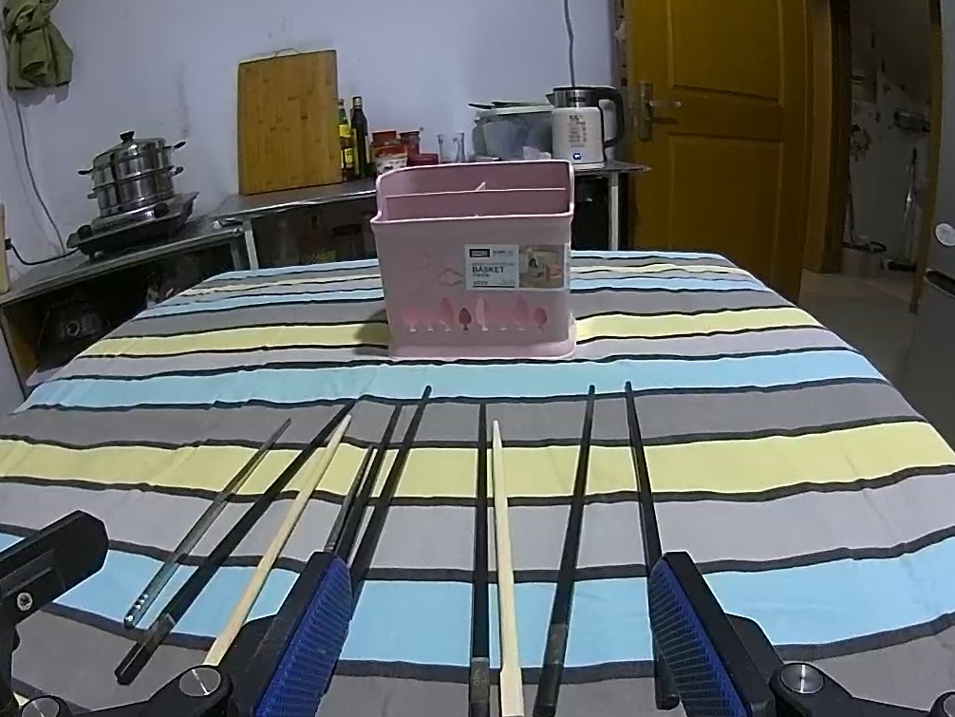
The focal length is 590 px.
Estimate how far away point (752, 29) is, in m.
1.518
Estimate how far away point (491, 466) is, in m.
0.313
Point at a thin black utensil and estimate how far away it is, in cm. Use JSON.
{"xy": [559, 621], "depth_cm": 21.8}
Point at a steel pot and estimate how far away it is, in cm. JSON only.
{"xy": [132, 176], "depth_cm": 121.0}
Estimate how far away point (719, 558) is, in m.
0.238
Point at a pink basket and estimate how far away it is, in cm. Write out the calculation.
Position in the image: (476, 244)
Opposite edges: (378, 261), (569, 258)
Apparent span = sqrt((569 - 378)^2 + (261 - 258)^2) = 191 px
Real span: about 13.9 cm
Depth = focal length * real span / apparent span = 590 * 13.9 / 191 = 42.9 cm
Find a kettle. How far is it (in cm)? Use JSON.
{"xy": [581, 141], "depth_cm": 145.1}
